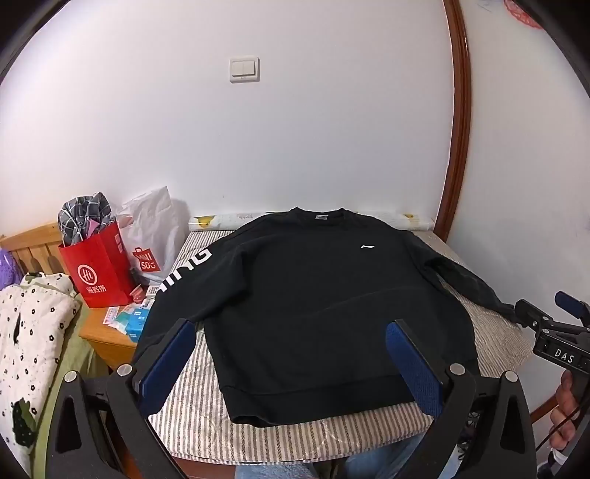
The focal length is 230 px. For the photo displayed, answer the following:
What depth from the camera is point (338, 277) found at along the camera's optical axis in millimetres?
514

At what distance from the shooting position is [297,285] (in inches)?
19.17

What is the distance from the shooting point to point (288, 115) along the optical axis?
58.7 cm

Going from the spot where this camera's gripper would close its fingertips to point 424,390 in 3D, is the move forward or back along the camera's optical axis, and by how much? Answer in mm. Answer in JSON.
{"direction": "back", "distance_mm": 68}

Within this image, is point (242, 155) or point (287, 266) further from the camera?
point (242, 155)

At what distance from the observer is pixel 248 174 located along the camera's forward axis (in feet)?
2.22

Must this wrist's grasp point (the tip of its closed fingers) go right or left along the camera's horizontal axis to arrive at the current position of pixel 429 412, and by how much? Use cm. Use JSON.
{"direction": "right", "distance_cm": 4.9}

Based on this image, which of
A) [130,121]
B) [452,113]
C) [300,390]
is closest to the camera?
[300,390]

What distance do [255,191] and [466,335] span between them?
703 mm

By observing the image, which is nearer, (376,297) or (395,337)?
(395,337)

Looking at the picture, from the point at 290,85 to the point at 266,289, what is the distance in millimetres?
585

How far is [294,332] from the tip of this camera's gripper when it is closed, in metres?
0.26

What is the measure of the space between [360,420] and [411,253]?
1.588ft

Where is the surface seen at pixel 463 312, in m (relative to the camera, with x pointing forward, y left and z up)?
(0.364, -0.363, -0.121)

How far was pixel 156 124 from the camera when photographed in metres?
0.54

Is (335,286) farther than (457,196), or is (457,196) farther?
(457,196)

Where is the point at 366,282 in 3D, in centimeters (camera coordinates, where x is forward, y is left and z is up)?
(50.0, -17.3, -6.2)

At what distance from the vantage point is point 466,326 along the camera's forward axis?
341 millimetres

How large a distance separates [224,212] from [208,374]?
21.69 inches

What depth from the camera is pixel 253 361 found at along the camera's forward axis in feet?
1.05

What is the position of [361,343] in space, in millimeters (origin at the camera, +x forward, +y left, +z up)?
(350, -118, -149)

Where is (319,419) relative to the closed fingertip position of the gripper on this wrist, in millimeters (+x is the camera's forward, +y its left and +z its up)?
(117, -38, -190)

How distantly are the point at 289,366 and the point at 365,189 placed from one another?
637 mm

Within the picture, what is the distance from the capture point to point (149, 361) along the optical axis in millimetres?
70

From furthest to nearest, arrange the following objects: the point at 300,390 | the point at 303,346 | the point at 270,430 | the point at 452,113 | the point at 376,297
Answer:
the point at 452,113 > the point at 376,297 > the point at 303,346 > the point at 300,390 > the point at 270,430

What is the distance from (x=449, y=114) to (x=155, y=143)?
1.07 metres

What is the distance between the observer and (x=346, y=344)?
350mm
